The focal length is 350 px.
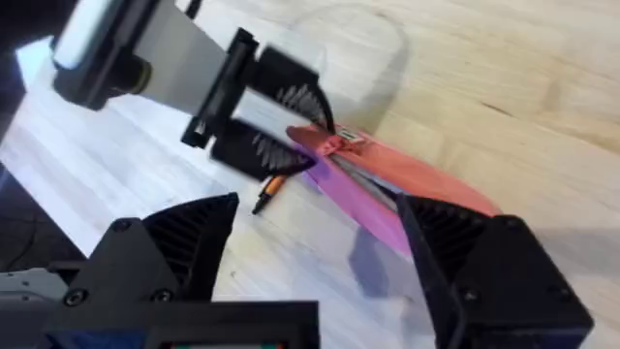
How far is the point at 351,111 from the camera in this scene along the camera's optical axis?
421 mm

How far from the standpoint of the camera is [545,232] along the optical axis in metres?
0.32

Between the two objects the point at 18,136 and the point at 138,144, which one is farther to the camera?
the point at 18,136

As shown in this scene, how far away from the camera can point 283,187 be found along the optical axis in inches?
17.31

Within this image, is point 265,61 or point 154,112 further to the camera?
point 154,112

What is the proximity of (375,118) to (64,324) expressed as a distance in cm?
35.1

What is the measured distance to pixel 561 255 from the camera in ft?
1.03

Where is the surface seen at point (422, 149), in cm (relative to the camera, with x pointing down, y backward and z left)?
(-2.1, -37.9, -11.6)

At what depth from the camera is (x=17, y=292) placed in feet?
0.99

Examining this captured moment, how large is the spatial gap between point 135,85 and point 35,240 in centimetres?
212.5

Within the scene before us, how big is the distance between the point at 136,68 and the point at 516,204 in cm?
33.3

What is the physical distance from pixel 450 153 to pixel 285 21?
285 mm

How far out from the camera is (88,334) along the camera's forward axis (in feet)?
0.33

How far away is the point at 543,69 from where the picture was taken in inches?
13.60

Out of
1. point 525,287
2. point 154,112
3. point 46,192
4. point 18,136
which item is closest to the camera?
point 525,287

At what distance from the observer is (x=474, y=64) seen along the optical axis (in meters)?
0.37

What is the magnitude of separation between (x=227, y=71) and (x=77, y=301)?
20.4 cm

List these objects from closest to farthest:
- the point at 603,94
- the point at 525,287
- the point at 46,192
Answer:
the point at 525,287, the point at 603,94, the point at 46,192

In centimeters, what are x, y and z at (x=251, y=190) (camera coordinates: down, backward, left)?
(2.7, -45.8, 8.1)

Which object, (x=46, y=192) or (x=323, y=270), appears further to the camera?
(x=46, y=192)

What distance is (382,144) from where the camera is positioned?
36.3cm

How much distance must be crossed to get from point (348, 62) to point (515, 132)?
202mm

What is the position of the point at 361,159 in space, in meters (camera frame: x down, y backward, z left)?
(-0.009, -0.320, -0.043)
